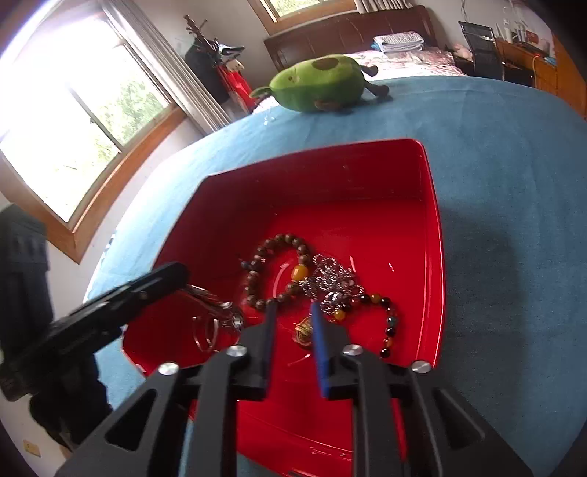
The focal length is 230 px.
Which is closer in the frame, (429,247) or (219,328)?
(429,247)

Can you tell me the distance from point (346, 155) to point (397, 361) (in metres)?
0.17

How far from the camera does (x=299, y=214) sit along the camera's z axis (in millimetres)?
247

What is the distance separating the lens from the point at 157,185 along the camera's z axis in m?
0.60

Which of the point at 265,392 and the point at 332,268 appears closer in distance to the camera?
the point at 265,392

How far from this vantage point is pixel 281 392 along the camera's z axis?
0.15 metres

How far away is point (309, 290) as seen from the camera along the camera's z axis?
0.612ft

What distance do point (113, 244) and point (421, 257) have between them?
760 mm

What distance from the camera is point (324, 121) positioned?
341 mm

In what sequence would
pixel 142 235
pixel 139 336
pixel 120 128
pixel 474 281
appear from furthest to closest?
1. pixel 120 128
2. pixel 142 235
3. pixel 139 336
4. pixel 474 281

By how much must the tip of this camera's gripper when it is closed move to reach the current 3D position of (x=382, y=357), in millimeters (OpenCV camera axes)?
(60, 37, 4)

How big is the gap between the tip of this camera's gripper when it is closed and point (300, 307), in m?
0.06

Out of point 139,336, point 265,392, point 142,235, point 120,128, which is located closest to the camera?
point 265,392

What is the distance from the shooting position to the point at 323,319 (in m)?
0.10

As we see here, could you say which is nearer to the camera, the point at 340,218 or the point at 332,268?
the point at 332,268

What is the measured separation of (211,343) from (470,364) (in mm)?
224

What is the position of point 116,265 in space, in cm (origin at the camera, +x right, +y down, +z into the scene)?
(-44.6, 3.9, 43.9)

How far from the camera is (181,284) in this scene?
0.14 m

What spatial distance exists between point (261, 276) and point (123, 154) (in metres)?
1.68

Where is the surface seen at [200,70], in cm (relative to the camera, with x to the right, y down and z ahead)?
(-86.1, -166.5, 146.1)

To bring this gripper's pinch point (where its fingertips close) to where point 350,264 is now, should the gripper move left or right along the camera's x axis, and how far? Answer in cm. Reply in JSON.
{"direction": "right", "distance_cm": 4.8}

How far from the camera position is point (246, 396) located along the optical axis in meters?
0.07

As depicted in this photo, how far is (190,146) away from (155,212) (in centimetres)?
35.1

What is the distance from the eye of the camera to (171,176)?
0.57 meters

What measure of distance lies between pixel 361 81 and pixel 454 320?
39.4 cm

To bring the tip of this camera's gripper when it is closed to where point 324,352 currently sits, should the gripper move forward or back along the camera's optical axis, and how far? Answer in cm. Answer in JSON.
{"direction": "back", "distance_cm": 4.9}

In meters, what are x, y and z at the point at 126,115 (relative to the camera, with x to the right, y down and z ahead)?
(-1.295, -1.049, 1.149)
